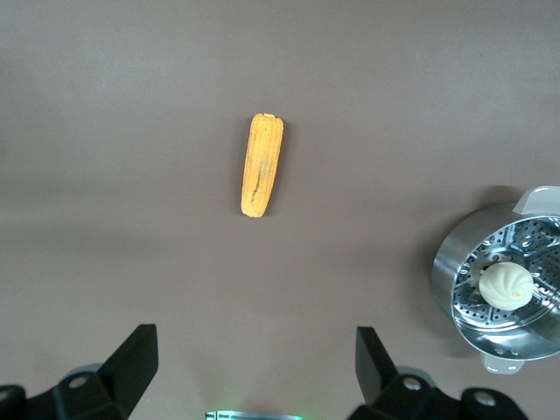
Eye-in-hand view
Please report the distance between the lens and the bun at (506, 285).
From where the picture was taken, the bun at (506, 285) is about 53.3 centimetres away.
Please tell me the depth of the spot at pixel (45, 190) as seen from the camera.
In camera coordinates, the spot at pixel (45, 190) has a depth of 55.7 centimetres.
What's the spatial distance between the corn at (262, 164) and the spot at pixel (322, 132)?
A string stretched from the corn at (262, 164) to the spot at pixel (322, 132) would measure 10.8 centimetres.
Relative to the camera, is the corn at (262, 164) farther off than the spot at pixel (54, 334)?
No
Distance of the spot at pixel (293, 304) from the lens?
The spot at pixel (293, 304) appears at a camera distance of 60.1 centimetres.
